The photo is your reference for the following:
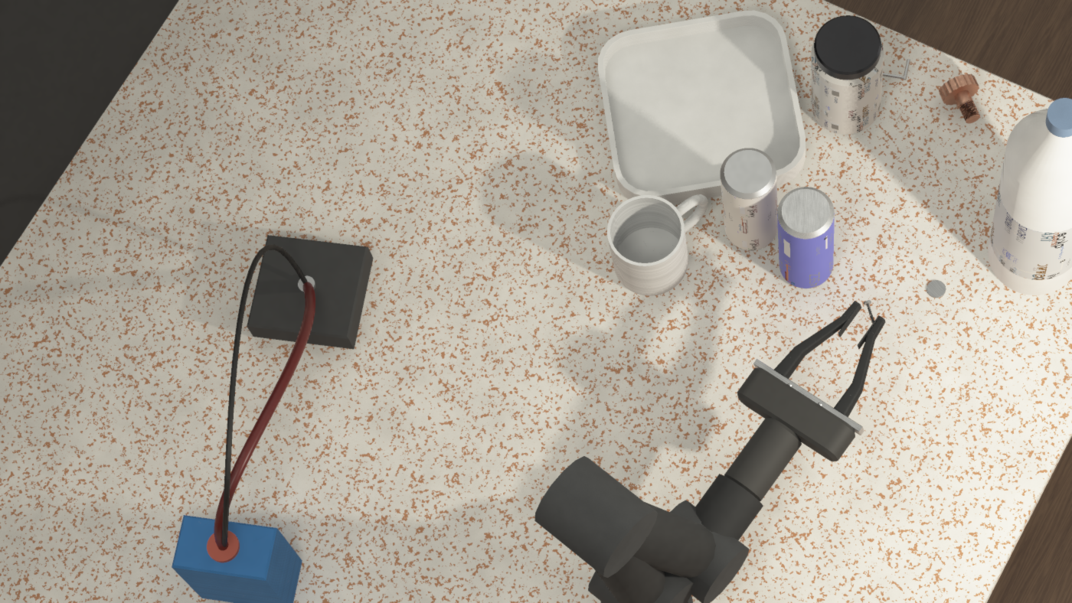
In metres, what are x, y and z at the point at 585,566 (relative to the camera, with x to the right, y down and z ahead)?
(0.047, 0.252, 2.225)

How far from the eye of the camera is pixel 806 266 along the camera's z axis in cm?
224.6

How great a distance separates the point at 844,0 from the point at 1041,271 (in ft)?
3.359

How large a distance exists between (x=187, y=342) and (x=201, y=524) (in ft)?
0.855

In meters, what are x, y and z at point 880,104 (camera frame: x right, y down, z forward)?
(0.344, -0.197, 2.345)

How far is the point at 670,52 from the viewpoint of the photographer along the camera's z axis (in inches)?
94.93

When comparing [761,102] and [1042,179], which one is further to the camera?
[761,102]

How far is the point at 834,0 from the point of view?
10.394 ft

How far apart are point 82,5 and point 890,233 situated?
32.74 inches

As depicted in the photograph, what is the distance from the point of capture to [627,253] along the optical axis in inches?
91.86

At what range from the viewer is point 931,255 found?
7.550 ft

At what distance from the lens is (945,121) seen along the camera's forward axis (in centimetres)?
235.2

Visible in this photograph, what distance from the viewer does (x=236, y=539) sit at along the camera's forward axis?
7.030 feet

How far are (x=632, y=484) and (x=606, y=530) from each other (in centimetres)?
45.5

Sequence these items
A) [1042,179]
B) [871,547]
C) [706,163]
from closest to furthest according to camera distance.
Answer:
[1042,179], [871,547], [706,163]

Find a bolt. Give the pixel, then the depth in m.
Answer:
(962, 96), 2.331 m

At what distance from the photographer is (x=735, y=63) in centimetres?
239.9

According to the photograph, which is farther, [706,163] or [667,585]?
[706,163]
